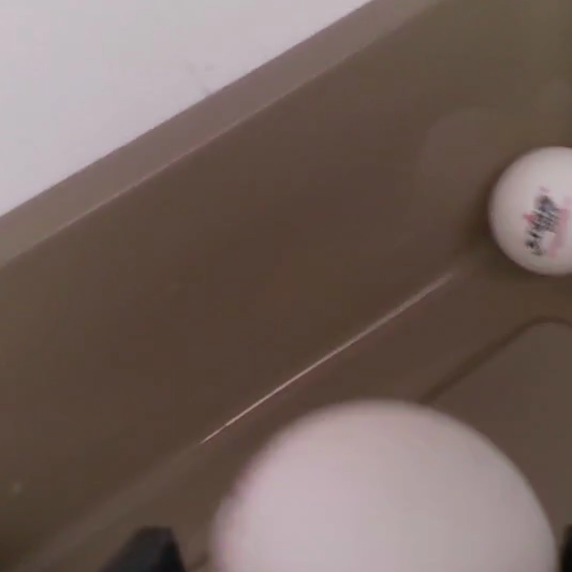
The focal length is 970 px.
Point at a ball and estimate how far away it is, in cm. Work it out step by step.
Position in the image: (554, 196)
Endpoints: (555, 147), (555, 275)
Span in the image = 275 - 147 = 128 px
Physical span ≈ 4.1 cm
Distance from the camera = focal length * physical span / span in the image = 970 * 4.1 / 128 = 31.1 cm
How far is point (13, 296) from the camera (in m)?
0.233
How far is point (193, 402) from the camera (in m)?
0.292
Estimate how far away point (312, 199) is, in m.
0.271
